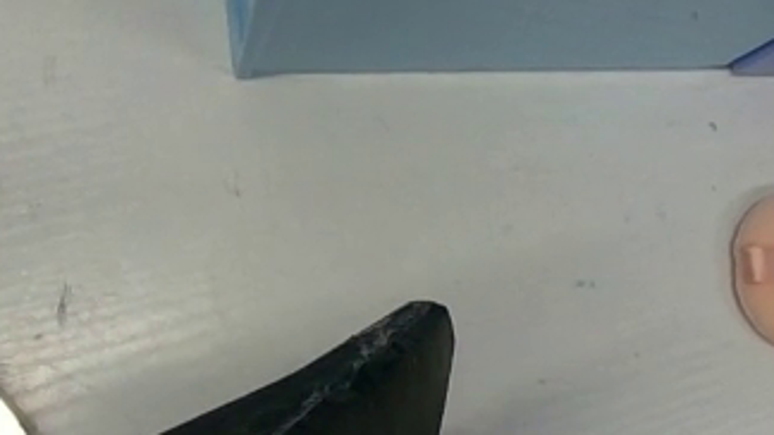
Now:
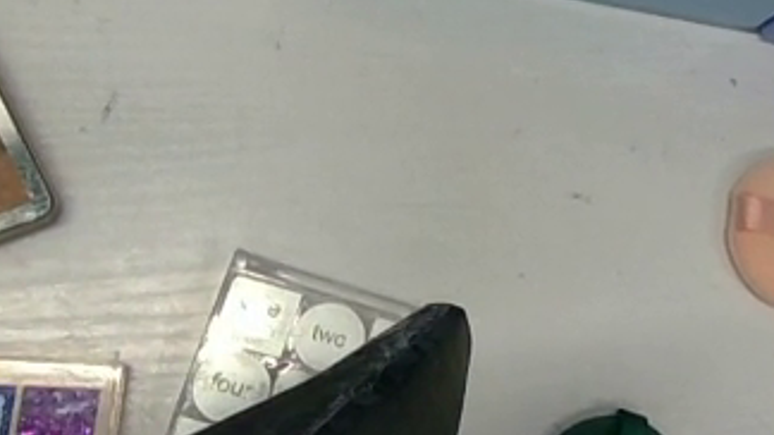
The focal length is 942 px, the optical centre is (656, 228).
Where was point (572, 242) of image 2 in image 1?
[585, 334]
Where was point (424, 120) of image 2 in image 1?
[409, 239]
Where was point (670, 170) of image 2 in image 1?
[668, 235]
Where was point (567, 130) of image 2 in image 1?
[558, 215]
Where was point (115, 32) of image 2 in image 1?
[51, 215]
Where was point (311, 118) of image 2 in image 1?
[290, 264]
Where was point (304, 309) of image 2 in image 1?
out of view
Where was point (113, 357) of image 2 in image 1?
out of view
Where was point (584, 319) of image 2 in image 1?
[612, 411]
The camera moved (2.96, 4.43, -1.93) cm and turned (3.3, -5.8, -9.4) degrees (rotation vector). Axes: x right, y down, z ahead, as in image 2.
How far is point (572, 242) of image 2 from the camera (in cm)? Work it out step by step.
Match in image 1: (585, 334)
Lens distortion: small
Corrected for the turn = (585, 334) rotated by (-3.3, 5.8, 9.4) degrees = (659, 383)
Disparity in y = 383 - 242 = 141 px
Pixels from centre = 383 - 228 = 155 px
Depth = (focal length * move down - pixels from centre * move ahead) / disparity = (942 * 4.43 - 155 * (-1.93)) / 141 = (4173.06 - (-299.15)) / 141 = 4472.21 / 141 = 31.7 cm
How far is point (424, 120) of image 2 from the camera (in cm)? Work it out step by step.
Match in image 1: (409, 239)
Lens distortion: small
Corrected for the turn = (409, 239) rotated by (-3.3, 5.8, 9.4) degrees = (505, 260)
Disparity in y = 260 - 120 = 140 px
Pixels from centre = 260 - 228 = 32 px
Depth = (focal length * move down - pixels from centre * move ahead) / disparity = (942 * 4.43 - 32 * (-1.93)) / 140 = (4173.06 - (-61.76)) / 140 = 4234.82 / 140 = 30.2 cm
